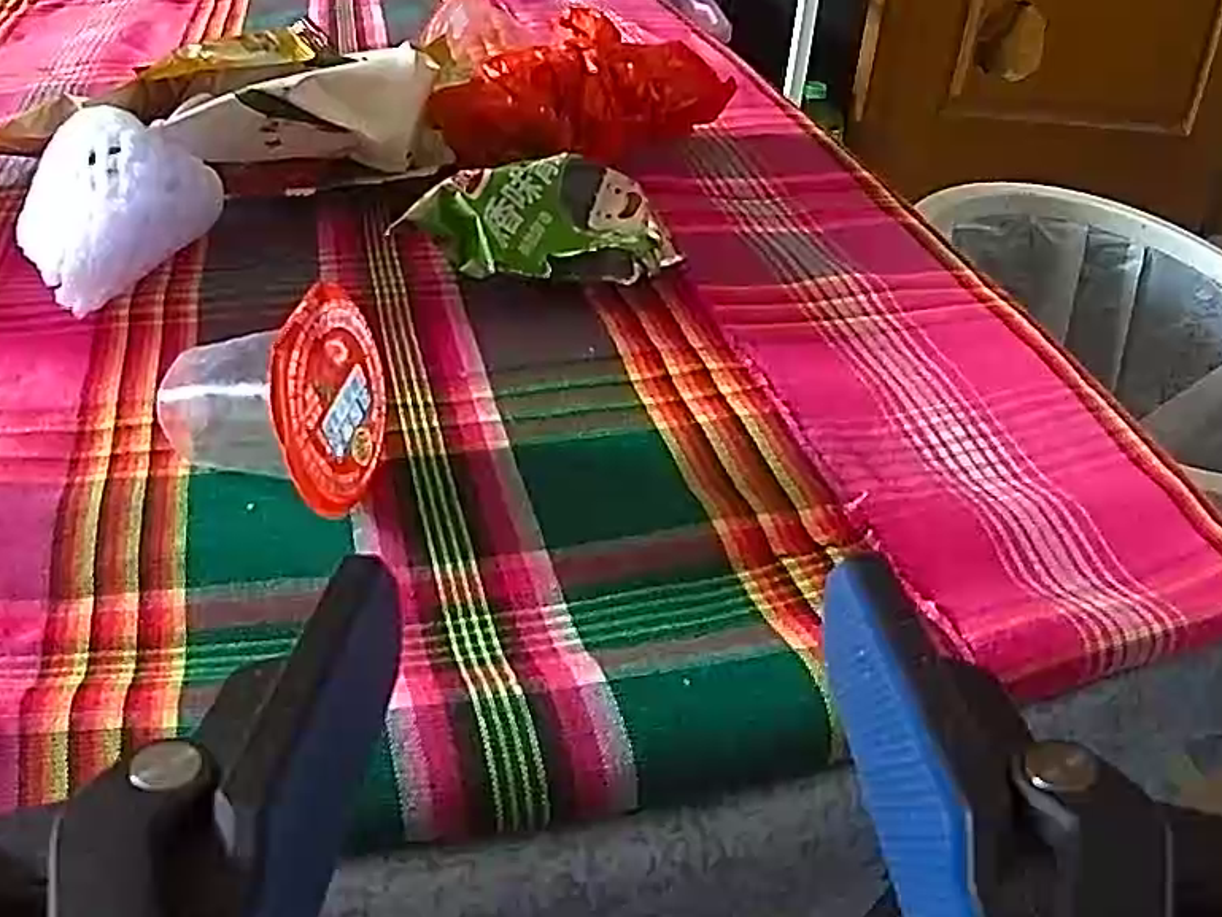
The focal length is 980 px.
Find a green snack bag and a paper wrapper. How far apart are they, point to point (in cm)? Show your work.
Green snack bag: pixel (552, 221), depth ≈ 27.8 cm
Paper wrapper: pixel (302, 113), depth ≈ 27.6 cm
Offset in the image plane ≈ 8.2 cm
Depth offset = 27.8 - 27.6 = 0.2 cm
Total distance = sqrt(offset in the image plane^2 + depth offset^2) = sqrt(8.2^2 + 0.2^2) = 8.2 cm
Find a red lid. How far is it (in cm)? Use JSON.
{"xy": [302, 398], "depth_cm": 18.8}
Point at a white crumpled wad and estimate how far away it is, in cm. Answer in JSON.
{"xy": [113, 208], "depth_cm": 23.7}
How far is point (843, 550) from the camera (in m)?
0.204
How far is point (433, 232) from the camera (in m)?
0.259
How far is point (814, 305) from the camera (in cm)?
29.4
